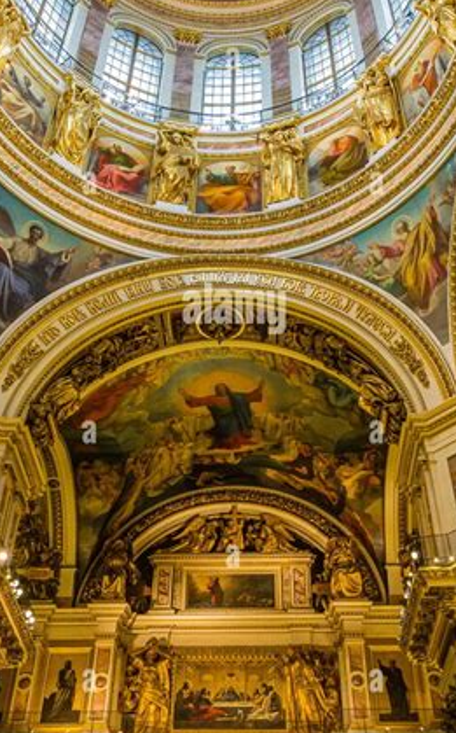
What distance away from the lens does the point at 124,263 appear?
58.4ft

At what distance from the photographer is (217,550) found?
21.2m

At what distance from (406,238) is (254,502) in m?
7.83

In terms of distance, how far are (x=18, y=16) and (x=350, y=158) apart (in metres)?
7.30

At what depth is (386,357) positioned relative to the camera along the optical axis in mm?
16199

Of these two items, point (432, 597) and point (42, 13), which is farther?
point (42, 13)

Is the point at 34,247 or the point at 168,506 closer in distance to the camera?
the point at 34,247

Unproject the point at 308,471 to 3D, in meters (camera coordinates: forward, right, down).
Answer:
(20.63, 1.84, 2.39)

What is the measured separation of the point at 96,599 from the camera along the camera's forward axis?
781 inches

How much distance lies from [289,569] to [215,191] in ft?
28.6

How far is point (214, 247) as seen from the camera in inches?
717

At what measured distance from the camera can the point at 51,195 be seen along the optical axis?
691 inches

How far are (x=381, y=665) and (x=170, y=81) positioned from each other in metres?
14.5

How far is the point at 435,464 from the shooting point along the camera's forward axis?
14299mm

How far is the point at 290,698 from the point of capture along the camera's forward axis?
18751 mm

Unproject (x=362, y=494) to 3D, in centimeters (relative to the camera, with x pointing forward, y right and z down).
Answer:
(2016, 300, 284)

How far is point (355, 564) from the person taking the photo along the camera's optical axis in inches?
797

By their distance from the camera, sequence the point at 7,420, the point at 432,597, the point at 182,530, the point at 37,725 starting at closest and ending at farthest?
the point at 432,597
the point at 7,420
the point at 37,725
the point at 182,530

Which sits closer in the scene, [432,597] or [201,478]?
[432,597]

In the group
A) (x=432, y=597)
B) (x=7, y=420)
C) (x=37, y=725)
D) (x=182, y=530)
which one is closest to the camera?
(x=432, y=597)

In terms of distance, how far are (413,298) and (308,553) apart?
7.34 metres

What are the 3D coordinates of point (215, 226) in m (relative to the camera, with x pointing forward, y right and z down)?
(18.59, -0.25, -2.89)

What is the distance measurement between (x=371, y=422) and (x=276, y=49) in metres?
10.4
